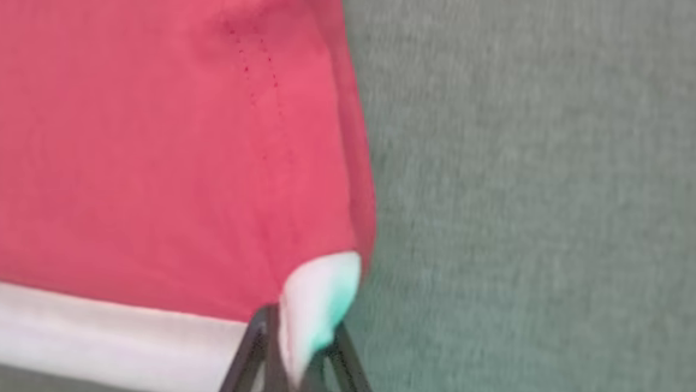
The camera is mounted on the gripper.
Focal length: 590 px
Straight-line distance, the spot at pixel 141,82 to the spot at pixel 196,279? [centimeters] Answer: Roughly 4.9 centimeters
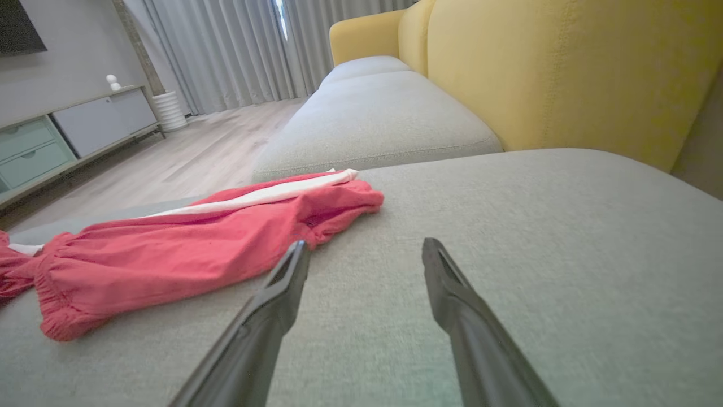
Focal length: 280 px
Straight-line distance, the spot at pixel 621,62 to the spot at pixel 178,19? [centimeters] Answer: Roughly 408.8 centimeters
